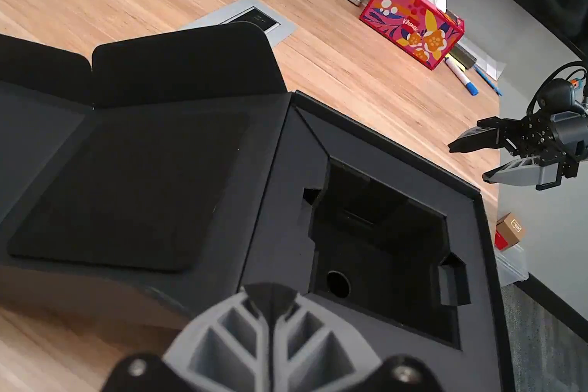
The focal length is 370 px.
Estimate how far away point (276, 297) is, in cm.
11.0
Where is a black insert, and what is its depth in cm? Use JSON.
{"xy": [383, 259], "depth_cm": 37.1}
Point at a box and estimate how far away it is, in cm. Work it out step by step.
Pixel: (396, 12)
Edges: (396, 44), (427, 1)
Size in the image = sqrt((427 - 396)**2 + (44 - 1)**2) = 53 px
Actual size ~ 11.8 cm
Depth = focal length * actual size / size in the image = 370 * 11.8 / 53 = 82.4 cm
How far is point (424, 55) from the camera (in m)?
0.89
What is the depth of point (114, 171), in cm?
28.4
